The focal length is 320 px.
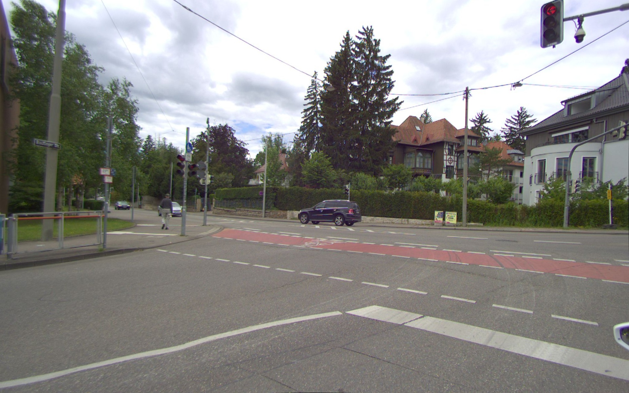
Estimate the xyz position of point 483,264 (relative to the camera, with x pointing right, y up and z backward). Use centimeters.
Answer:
(387, -147, -752)

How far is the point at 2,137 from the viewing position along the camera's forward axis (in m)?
17.8

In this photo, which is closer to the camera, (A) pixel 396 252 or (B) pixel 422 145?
(A) pixel 396 252

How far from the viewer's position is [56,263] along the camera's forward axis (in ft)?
24.9

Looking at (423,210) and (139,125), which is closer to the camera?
(139,125)

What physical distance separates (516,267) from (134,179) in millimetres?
21593

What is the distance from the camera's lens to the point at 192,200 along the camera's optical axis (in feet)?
168

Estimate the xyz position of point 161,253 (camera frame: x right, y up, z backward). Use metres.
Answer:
(-4.23, -1.44, -8.79)

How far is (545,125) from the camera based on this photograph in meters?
35.9

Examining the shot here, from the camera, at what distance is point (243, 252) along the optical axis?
8.97m

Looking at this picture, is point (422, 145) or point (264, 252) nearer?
point (264, 252)

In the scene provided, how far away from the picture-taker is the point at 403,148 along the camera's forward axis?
5397cm

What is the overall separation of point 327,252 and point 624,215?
25176 mm

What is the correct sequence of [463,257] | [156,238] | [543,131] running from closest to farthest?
[463,257] < [156,238] < [543,131]

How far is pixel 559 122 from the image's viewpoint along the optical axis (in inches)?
1341

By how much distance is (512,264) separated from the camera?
7419mm

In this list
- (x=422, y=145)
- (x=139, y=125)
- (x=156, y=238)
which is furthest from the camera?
(x=422, y=145)

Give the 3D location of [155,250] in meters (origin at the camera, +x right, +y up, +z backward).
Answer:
(-4.63, -1.42, -9.27)

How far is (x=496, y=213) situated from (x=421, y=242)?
16973 millimetres

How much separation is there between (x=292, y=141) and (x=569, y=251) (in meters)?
53.0

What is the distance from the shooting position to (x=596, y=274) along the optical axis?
6589mm

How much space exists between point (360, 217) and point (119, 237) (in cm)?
1568

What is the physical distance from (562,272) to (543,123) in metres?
36.6
